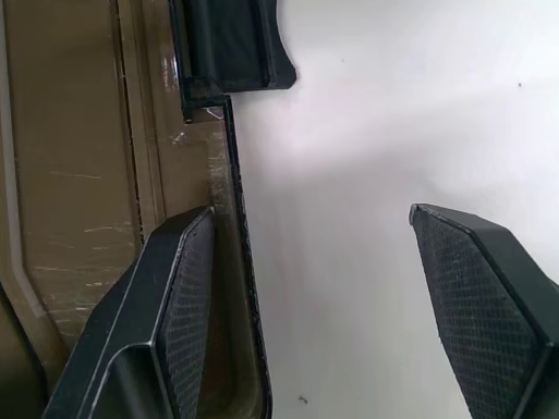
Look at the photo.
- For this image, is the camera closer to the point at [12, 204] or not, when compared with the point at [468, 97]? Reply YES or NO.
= YES
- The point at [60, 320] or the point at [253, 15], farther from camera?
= point at [253, 15]
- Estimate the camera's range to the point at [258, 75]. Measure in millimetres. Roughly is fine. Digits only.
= 114
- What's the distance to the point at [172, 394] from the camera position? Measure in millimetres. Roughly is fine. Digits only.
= 64
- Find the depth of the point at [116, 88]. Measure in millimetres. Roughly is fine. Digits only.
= 103
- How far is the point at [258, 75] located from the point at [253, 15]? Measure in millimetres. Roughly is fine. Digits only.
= 17
